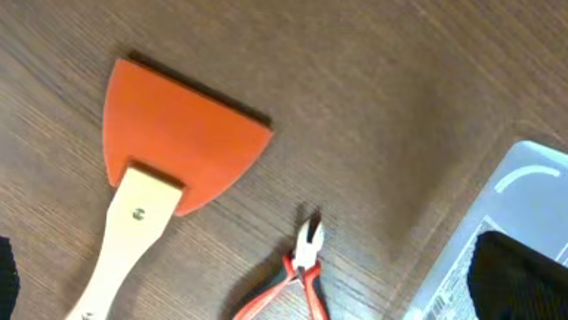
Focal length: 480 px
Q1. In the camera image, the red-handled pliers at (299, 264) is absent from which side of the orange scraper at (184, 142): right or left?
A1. left

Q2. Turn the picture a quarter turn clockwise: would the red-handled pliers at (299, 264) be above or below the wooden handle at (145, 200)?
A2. below

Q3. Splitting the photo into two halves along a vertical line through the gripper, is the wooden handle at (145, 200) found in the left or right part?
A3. left

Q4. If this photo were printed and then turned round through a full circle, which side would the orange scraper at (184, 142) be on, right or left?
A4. left

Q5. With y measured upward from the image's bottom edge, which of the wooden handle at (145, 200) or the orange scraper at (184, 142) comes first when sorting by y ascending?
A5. the wooden handle

